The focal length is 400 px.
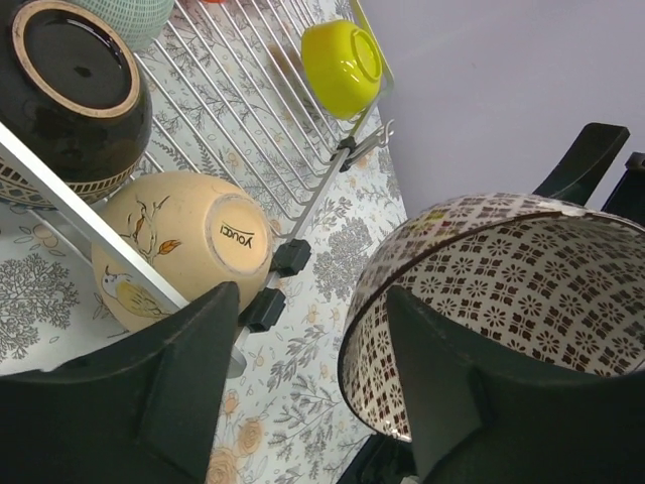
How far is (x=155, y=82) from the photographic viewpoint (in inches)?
12.76

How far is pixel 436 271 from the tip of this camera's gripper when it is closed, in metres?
0.06

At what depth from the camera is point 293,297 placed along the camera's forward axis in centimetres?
41.8

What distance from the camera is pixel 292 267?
0.29 metres

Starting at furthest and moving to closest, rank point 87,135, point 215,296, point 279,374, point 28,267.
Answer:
1. point 279,374
2. point 28,267
3. point 87,135
4. point 215,296

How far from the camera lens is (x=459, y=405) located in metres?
0.07

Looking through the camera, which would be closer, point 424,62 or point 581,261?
point 581,261

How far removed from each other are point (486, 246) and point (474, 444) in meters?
0.12

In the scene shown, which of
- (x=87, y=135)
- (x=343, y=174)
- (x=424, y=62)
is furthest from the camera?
(x=424, y=62)

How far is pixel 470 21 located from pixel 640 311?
606 millimetres

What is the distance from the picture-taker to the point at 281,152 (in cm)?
43.4

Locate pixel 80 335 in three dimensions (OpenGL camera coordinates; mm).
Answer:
(-150, -57, -250)

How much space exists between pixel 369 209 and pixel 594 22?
0.39 m

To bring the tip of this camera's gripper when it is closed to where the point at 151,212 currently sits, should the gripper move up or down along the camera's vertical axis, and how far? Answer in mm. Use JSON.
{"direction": "up", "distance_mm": 36}

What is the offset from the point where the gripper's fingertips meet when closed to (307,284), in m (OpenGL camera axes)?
(-0.006, -0.025, -0.291)

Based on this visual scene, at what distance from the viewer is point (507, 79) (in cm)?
59.9

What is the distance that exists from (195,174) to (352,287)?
31.6cm

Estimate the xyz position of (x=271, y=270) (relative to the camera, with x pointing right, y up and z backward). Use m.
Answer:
(-0.033, -0.019, -0.304)

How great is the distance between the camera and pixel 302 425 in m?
0.40

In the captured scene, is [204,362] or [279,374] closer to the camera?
[204,362]

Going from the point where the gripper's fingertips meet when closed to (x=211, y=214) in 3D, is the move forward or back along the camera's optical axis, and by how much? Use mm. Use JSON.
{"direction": "forward", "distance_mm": 65}

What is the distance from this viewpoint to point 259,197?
1.322 feet

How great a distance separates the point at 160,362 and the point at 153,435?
0.044ft

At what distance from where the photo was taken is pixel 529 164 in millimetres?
612

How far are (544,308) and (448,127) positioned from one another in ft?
1.81

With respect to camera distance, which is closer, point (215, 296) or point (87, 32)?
point (215, 296)

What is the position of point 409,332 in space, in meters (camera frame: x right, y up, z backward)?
(0.025, -0.023, -0.106)
